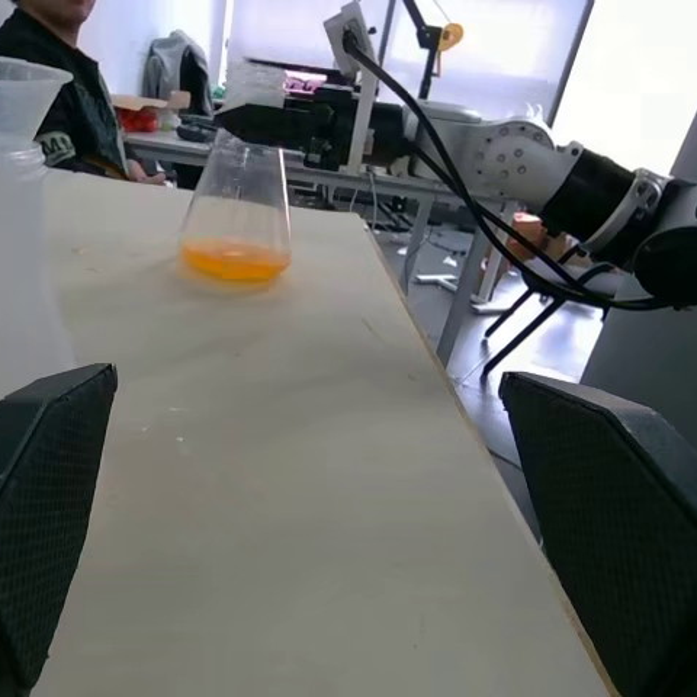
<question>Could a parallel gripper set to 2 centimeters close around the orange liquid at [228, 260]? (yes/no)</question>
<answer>No.</answer>
